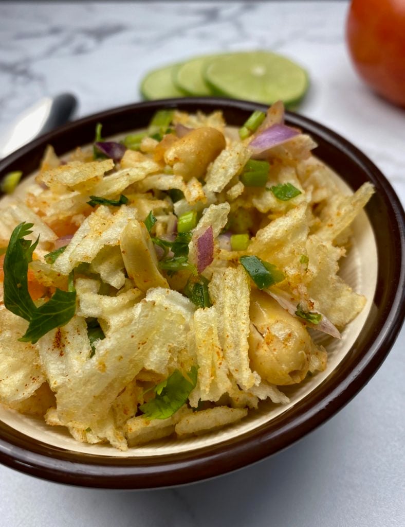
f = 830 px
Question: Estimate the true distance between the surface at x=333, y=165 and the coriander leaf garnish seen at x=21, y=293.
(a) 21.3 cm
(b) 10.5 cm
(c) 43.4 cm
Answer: (b)

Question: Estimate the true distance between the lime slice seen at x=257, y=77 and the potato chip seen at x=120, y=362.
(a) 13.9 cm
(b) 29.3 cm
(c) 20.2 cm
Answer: (c)

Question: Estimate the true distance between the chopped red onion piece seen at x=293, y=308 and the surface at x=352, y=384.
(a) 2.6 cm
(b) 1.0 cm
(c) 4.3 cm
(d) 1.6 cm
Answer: (a)

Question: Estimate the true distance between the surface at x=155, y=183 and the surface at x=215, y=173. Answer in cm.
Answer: 1.7 cm

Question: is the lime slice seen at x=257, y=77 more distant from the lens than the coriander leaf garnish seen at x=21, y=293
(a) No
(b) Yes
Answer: (b)

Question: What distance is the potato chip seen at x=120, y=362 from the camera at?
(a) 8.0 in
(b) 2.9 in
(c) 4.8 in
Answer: (a)

